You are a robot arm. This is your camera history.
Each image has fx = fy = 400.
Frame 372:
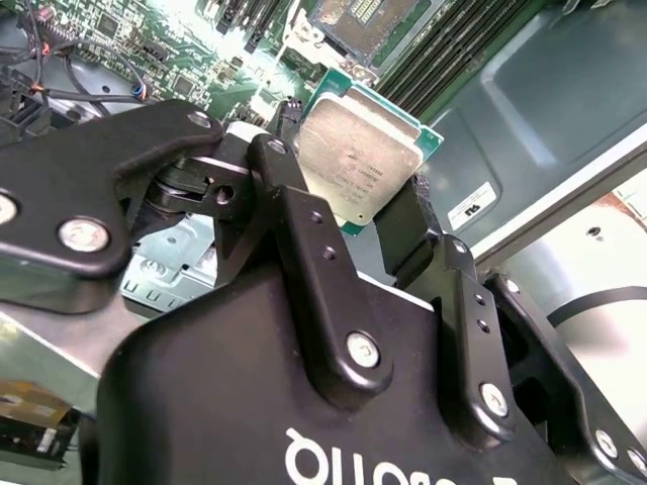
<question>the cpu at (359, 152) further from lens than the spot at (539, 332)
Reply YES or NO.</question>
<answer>YES</answer>
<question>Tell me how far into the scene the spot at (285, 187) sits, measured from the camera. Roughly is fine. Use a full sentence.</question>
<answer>The spot at (285, 187) has a depth from the camera of 96 mm.</answer>
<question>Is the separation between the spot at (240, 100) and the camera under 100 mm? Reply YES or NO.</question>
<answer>NO</answer>
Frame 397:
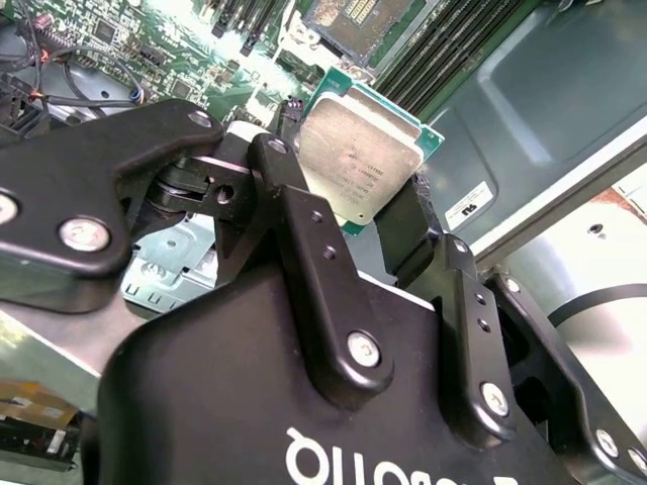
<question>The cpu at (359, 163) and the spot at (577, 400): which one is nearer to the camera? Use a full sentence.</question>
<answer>Measured from the camera, the closer of the cpu at (359, 163) and the spot at (577, 400) is the spot at (577, 400).</answer>
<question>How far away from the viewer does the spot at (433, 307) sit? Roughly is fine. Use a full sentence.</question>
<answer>Seen from the camera, the spot at (433, 307) lies at a depth of 107 mm.</answer>
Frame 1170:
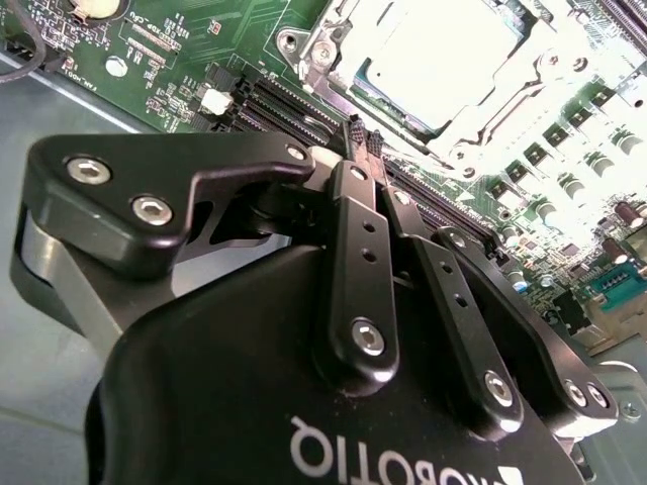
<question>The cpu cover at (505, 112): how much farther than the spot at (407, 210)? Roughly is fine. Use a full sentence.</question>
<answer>The depth of the cpu cover at (505, 112) exceeds that of the spot at (407, 210) by 24 mm.</answer>
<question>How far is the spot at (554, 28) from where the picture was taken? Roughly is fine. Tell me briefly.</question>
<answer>The scene depth at the spot at (554, 28) is 138 mm.</answer>
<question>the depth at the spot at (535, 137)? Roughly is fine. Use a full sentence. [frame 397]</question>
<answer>The camera sees the spot at (535, 137) at a depth of 209 mm.</answer>
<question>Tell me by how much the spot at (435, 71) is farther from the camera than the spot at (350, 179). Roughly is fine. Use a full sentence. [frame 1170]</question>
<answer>From the camera, the spot at (435, 71) is more distant than the spot at (350, 179) by 23 mm.</answer>
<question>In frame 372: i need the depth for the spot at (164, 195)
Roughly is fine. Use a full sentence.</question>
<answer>Along the camera's viewing axis, the spot at (164, 195) is 102 mm out.</answer>
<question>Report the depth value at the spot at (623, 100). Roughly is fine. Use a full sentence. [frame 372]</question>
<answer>The range from the camera to the spot at (623, 100) is 180 mm.</answer>
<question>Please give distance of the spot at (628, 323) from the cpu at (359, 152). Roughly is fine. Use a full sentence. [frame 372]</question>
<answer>The distance of the spot at (628, 323) from the cpu at (359, 152) is about 297 mm.</answer>
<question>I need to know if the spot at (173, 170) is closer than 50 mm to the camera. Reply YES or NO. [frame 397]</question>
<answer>NO</answer>
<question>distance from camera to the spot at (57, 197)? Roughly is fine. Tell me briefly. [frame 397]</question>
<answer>The spot at (57, 197) sits 64 mm from the camera.</answer>
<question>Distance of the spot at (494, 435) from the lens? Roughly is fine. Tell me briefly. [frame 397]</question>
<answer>The spot at (494, 435) sits 71 mm from the camera.</answer>
